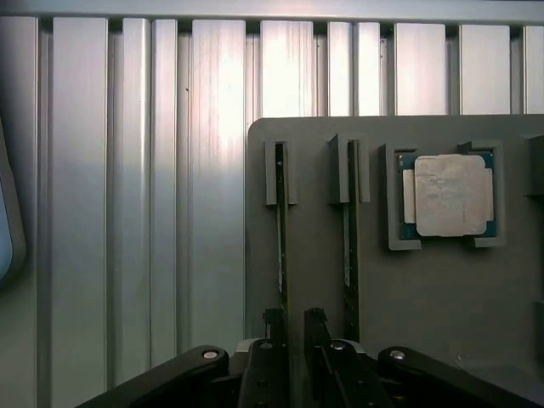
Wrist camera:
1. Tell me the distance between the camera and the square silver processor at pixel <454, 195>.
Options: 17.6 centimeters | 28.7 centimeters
17.6 centimeters
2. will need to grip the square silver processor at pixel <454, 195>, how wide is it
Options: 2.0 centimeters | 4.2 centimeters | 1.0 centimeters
4.2 centimeters
